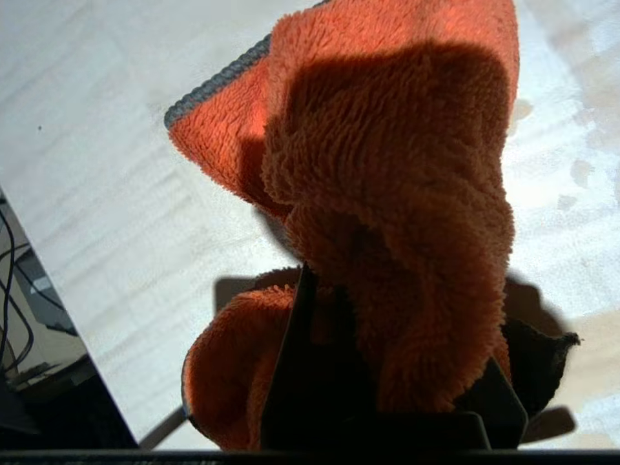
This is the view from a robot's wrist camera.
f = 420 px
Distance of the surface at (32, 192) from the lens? Close to 6.6in.
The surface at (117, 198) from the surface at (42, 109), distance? It comes to 1.8in.
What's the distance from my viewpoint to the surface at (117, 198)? Roughly 6.4in from the viewpoint.
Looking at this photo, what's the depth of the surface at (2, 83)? Roughly 6.6in from the viewpoint.
